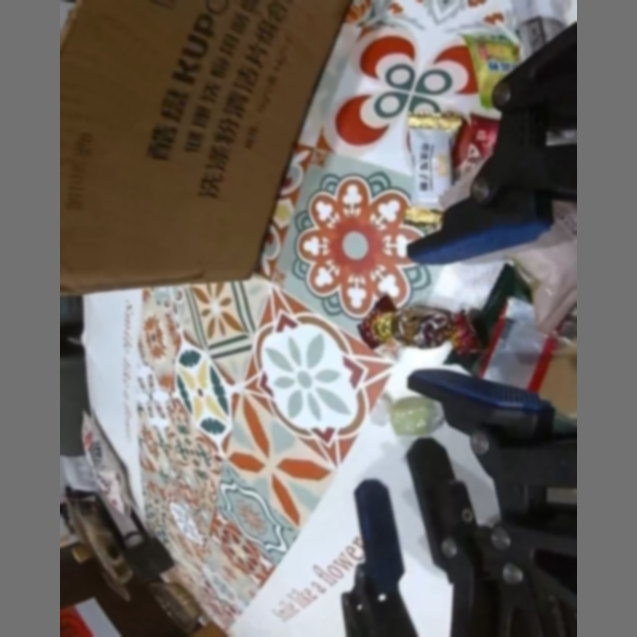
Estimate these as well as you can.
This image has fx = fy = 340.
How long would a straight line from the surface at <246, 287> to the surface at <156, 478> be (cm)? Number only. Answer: 39.5
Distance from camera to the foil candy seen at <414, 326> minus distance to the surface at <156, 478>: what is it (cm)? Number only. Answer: -29.0
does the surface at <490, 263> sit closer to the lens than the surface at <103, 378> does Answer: Yes.
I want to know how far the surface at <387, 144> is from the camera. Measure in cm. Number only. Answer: 15.9
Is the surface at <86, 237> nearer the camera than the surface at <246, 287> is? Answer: Yes.
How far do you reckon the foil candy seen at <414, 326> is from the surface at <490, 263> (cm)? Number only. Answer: 4.7
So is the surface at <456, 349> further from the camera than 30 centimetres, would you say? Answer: No.
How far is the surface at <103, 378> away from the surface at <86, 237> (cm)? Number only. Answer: 53.8
